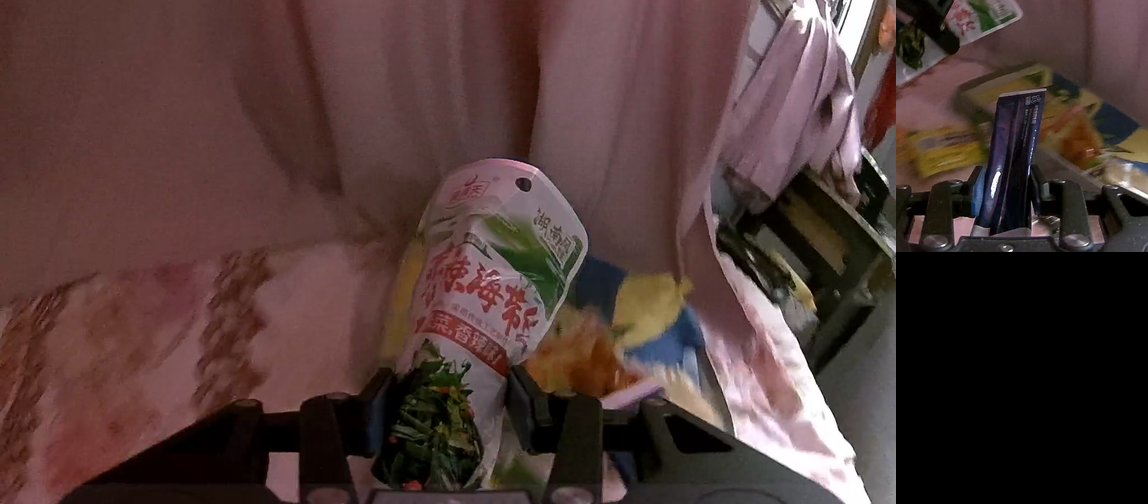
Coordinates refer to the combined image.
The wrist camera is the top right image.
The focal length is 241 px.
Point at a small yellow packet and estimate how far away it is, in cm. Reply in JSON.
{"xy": [936, 149], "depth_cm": 26.4}
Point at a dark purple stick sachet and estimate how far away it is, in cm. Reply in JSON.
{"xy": [1017, 136], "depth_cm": 12.3}
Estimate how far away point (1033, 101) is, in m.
0.125
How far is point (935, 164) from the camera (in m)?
0.250
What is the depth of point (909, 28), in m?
0.205
